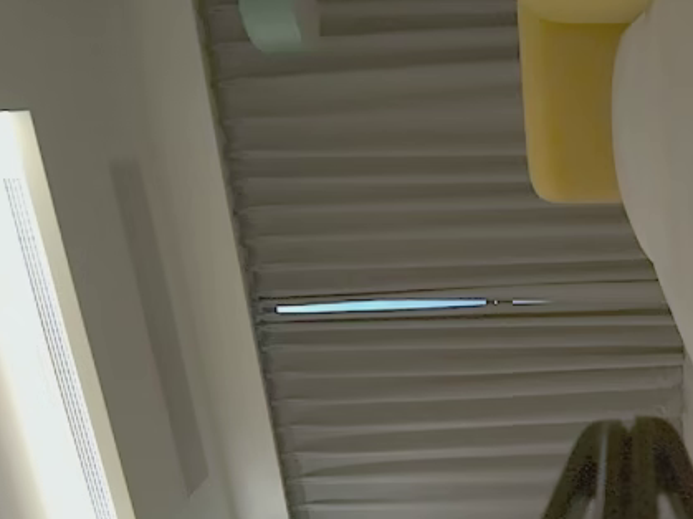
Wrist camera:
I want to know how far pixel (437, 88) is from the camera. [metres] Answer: 3.683 m.
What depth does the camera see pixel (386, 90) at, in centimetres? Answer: 375.0 cm.
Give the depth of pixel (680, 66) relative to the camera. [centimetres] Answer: 93.5 cm.
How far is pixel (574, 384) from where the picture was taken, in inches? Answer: 150.0 in.
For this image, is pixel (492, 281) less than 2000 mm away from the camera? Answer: No.
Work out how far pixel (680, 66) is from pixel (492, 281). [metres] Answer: 2.901 m.
